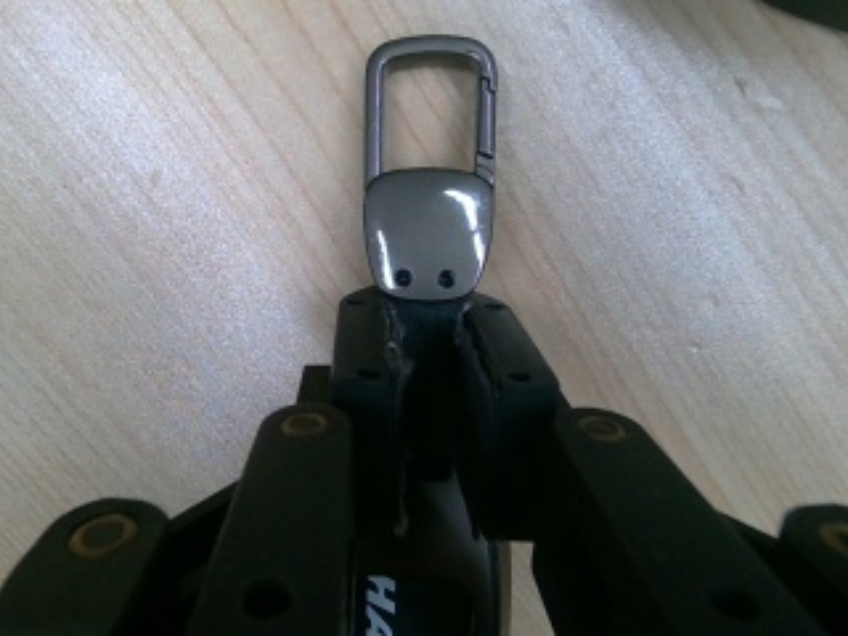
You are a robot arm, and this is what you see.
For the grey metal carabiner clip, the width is 2.2 cm.
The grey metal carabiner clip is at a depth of 9.2 cm.
